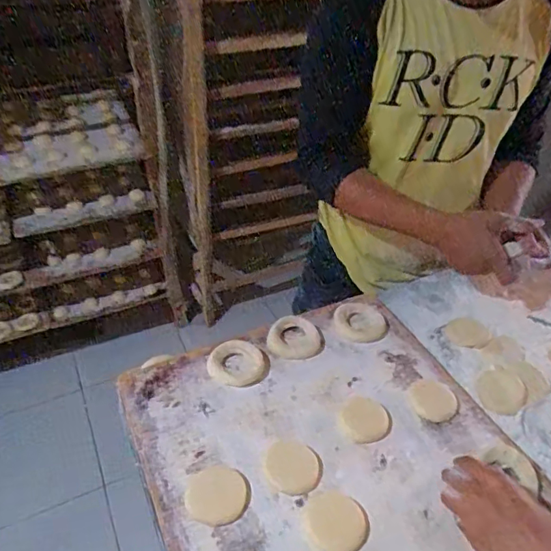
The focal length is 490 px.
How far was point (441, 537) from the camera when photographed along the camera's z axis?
523mm

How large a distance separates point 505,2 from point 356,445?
735mm

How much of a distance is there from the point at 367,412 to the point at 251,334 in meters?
0.210

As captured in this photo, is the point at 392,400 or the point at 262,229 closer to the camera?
the point at 392,400

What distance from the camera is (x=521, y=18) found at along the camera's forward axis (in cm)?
80.8

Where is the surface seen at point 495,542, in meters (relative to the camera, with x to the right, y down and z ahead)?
(0.216, 0.262, 0.471)

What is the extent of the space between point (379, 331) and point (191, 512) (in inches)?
14.85

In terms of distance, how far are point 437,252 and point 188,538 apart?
687 mm

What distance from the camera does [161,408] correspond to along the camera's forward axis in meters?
0.633

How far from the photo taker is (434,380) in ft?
2.251

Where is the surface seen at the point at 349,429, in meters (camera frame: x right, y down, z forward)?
(0.094, 0.197, 0.617)

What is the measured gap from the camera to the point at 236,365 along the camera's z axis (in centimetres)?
67.6

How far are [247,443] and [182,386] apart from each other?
4.81 inches

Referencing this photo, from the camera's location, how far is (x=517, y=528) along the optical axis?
0.462m

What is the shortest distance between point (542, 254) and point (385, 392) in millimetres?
348

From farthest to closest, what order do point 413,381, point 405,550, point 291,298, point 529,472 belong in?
point 291,298 > point 413,381 > point 529,472 > point 405,550

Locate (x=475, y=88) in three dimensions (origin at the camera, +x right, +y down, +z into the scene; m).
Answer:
(0.335, -0.313, 0.826)

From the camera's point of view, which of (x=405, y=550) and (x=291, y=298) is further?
(x=291, y=298)

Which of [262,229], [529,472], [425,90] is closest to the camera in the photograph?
[529,472]

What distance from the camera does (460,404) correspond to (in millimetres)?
659

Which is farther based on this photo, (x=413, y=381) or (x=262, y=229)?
(x=262, y=229)

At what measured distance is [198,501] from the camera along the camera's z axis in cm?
54.1

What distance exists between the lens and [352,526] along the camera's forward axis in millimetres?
528
